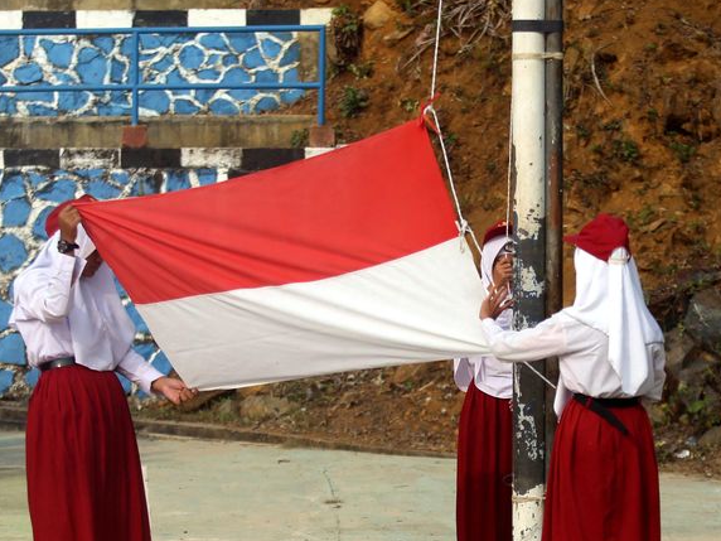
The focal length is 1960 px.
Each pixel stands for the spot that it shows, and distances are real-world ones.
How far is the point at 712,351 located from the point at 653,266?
1.70 meters

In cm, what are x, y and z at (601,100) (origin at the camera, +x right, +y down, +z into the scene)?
(255, -180, 2067)

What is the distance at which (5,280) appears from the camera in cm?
2192

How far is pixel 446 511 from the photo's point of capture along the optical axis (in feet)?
45.1

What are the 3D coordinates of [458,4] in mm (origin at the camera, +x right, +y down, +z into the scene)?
(1141, -3096, 22933)

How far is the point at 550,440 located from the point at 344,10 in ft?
49.4

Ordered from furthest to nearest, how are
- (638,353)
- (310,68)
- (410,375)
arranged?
(310,68), (410,375), (638,353)

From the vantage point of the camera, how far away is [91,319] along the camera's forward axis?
9.16 metres

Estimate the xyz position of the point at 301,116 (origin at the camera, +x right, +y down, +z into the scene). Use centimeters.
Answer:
(-67, -177, 2275)

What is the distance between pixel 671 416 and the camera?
17.0 meters

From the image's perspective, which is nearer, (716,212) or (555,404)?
(555,404)

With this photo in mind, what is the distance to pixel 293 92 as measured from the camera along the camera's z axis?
918 inches

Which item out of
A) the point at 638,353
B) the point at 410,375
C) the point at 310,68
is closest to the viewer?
the point at 638,353

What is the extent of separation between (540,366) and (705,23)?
12492mm

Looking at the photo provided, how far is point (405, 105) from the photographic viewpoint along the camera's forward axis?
22408mm

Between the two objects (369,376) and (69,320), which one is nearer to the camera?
(69,320)

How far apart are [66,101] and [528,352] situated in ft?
52.8

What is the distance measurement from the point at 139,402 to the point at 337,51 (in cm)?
527

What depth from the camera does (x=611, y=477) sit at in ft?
26.8

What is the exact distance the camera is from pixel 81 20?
79.7ft

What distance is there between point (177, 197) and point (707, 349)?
876cm

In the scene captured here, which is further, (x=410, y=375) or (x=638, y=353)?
(x=410, y=375)

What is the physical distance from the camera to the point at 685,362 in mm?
17280
